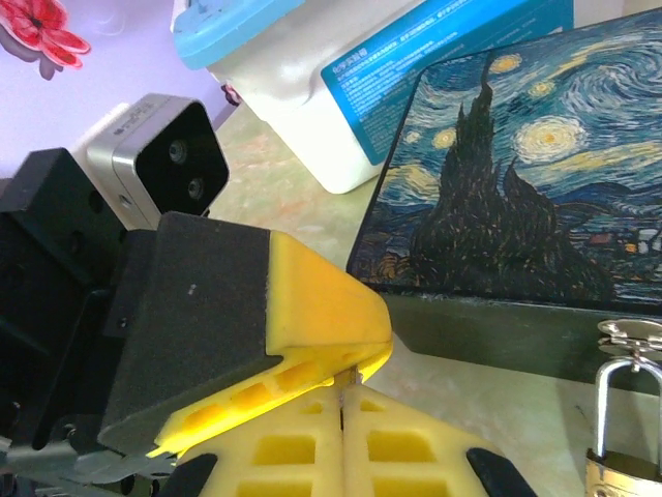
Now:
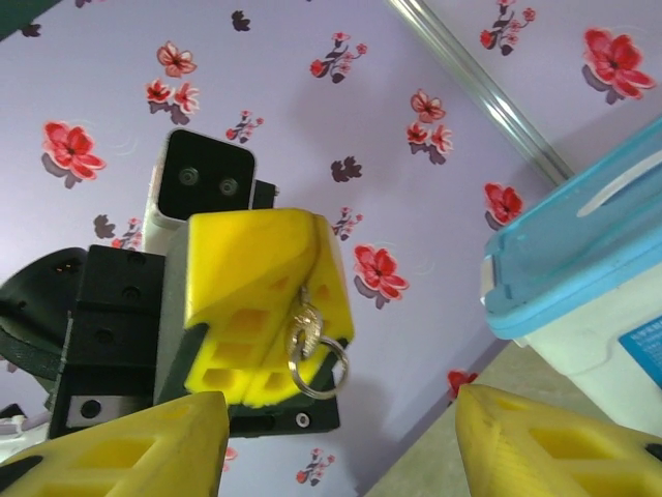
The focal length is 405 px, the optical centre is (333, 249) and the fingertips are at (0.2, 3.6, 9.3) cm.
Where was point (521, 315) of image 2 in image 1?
[216, 30]
